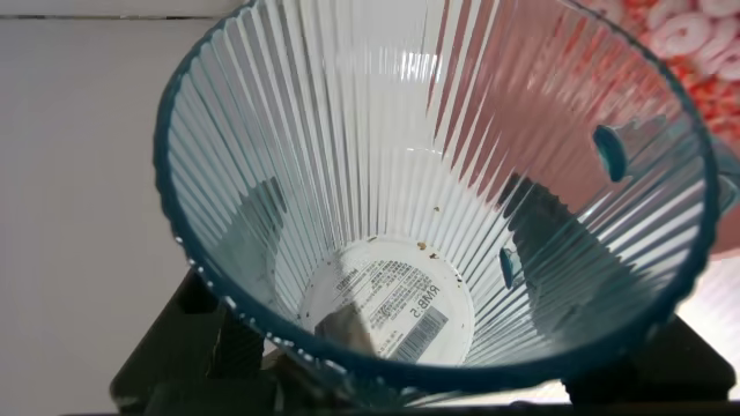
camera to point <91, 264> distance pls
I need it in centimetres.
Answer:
33.8 centimeters.
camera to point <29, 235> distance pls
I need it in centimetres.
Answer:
31.8 centimeters.
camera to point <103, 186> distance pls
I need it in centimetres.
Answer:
35.9 centimeters.
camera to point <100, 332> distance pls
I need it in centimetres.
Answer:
32.8 centimeters.
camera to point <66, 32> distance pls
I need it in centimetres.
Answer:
37.6 centimeters.
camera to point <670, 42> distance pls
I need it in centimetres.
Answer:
16.9 centimeters.
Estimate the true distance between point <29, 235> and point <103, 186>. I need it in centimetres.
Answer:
7.0 centimeters.
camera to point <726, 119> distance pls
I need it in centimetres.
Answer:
16.2 centimeters.
